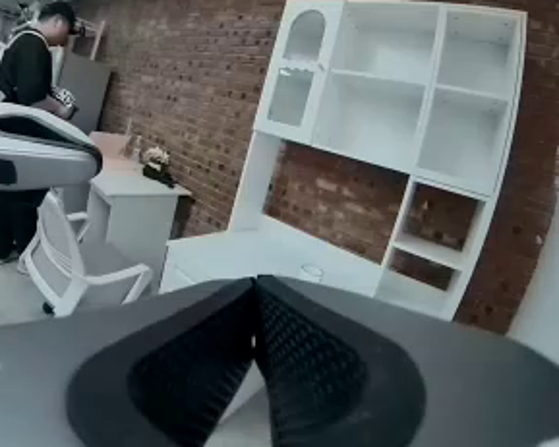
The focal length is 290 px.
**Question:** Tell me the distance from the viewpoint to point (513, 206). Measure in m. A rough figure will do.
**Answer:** Around 1.14 m

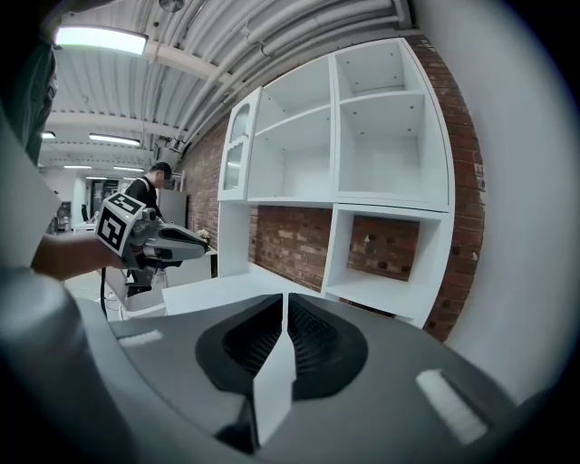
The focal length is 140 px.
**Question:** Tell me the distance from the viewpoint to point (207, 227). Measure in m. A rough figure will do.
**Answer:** Around 1.78 m

